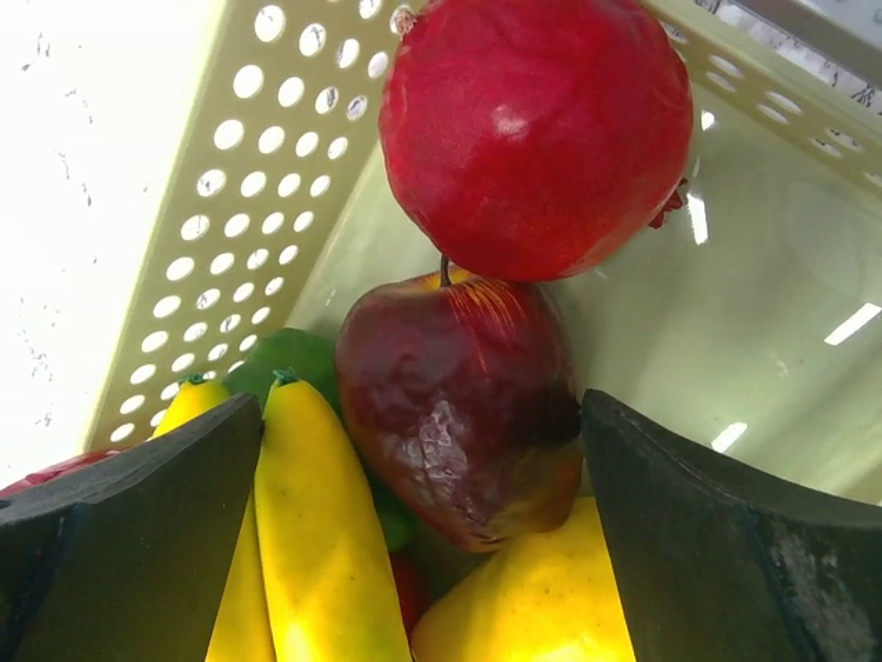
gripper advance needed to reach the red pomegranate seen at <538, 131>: 1.3 cm
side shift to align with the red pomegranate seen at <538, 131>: 2.4 cm to the right
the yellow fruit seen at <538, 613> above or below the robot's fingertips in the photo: below
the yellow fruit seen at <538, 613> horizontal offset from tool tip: 3.3 cm to the right
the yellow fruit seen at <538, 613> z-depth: 15.8 cm
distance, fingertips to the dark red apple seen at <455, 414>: 2.1 cm
